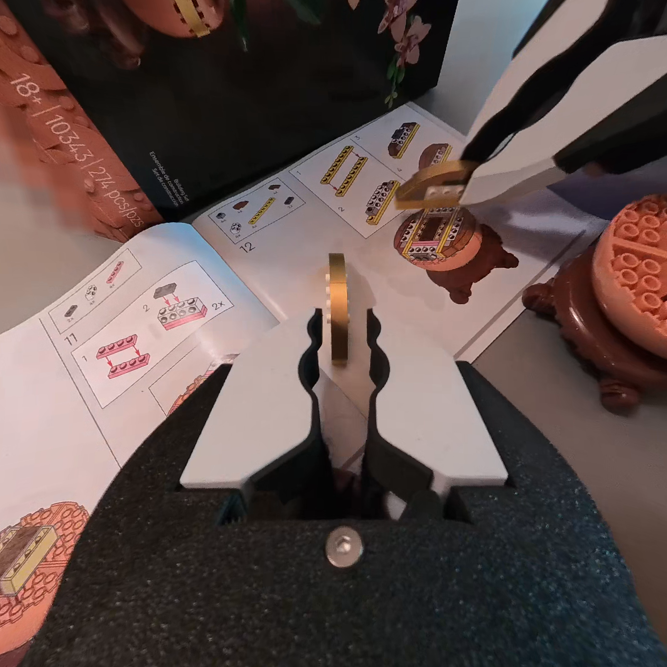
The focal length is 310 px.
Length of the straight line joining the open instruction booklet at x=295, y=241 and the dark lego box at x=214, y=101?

3.1 inches

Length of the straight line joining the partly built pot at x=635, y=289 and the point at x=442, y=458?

4.5 inches

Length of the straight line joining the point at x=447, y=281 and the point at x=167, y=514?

6.6 inches

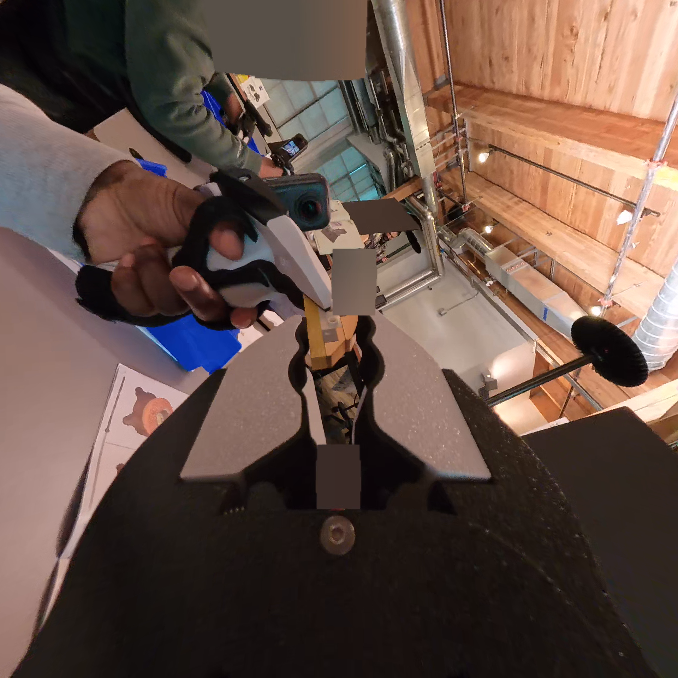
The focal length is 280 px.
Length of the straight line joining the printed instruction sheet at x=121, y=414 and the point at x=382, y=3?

190.2 inches

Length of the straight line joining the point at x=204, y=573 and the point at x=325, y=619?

0.8 inches

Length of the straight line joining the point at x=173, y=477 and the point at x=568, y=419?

257.7 inches

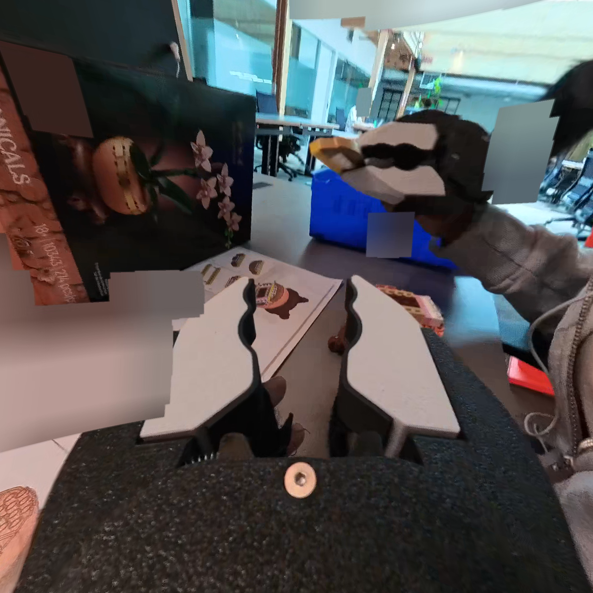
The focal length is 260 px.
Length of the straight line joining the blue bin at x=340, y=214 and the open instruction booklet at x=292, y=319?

8.9 inches

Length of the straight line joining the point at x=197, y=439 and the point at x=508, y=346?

17.2 inches

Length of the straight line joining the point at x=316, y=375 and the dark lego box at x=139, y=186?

9.2 inches

